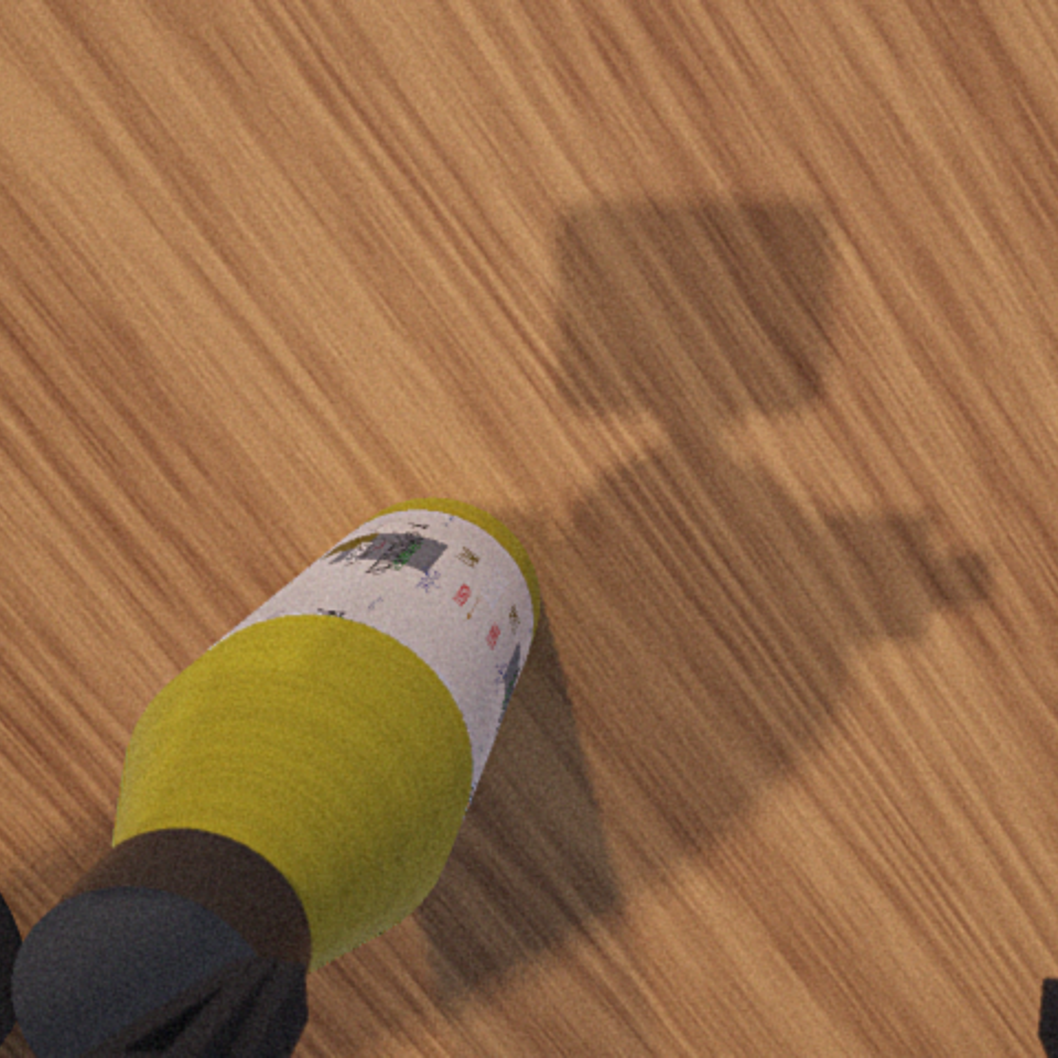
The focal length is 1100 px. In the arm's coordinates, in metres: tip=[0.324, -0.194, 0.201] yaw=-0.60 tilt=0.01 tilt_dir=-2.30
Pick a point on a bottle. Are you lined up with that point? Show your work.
Bottle: at (294, 774)
Going straight down, the gripper lands at: (675, 486)
Gap right in the image ≈ -0.051 m
Gap up in the image ≈ -0.014 m
Image right, in the arm's axes = (cos(yaw), sin(yaw)) = (cos(-0.60), sin(-0.60)) = (0.825, -0.565)
Image up, in the arm's axes = (-sin(yaw), cos(yaw)) = (0.565, 0.825)
Move = gap right × image right + gap up × image up = -0.051 × (0.825, -0.565) + (-0.014) × (0.565, 0.825) = (-0.050, 0.017) m
Goal = tip + move = (0.324, -0.194) + (-0.050, 0.017) = (0.274, -0.177) m
Distance to move = √((-0.050)² + 0.017²) = 0.053 m
Lined up (within 0.02 m)? 0.053 ≥ 0.02, so no
